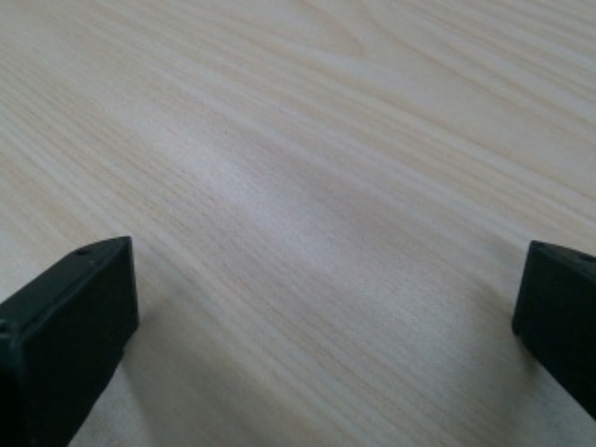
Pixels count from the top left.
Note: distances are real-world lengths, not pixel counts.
Distance from the spot at (481, 267) to the spot at (522, 56)?
The vector from the spot at (522, 56) to the spot at (481, 267) has a length of 8.5 cm.
How far away from the viewer does the spot at (250, 43) sit?
The spot at (250, 43) appears at a camera distance of 14.4 cm.
I want the depth gap: how far behind the spot at (494, 423) is the spot at (341, 202)?
Seen from the camera, the spot at (341, 202) lies further off than the spot at (494, 423) by about 2.4 cm.
Of the spot at (522, 56) and the spot at (289, 285), which has the smaller depth?
In this photo, of the spot at (522, 56) and the spot at (289, 285), the one closer to the camera is the spot at (289, 285).
What's the distance to the spot at (481, 267) from the camera position?
The estimated depth of the spot at (481, 267) from the camera is 10.9 cm.
